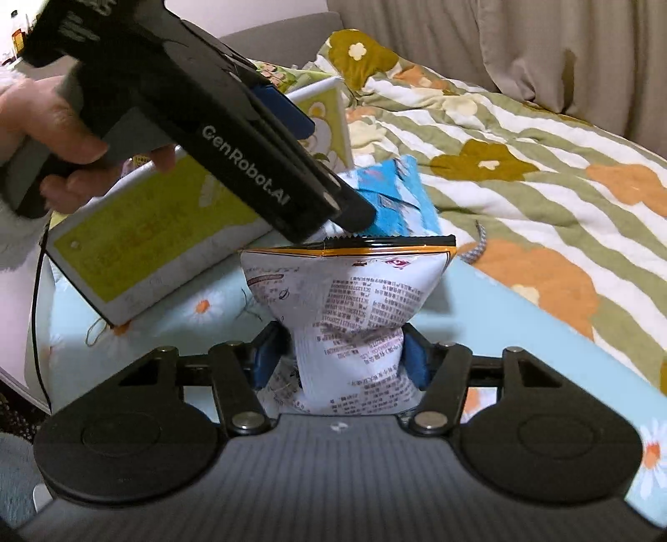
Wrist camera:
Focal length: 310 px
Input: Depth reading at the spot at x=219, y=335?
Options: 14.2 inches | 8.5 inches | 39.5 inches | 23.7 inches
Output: 8.5 inches
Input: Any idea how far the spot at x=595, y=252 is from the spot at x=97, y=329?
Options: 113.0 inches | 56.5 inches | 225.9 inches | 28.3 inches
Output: 28.3 inches
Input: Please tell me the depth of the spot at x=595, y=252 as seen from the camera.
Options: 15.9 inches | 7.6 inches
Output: 15.9 inches
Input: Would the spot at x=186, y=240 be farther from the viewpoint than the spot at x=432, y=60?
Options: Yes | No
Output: No
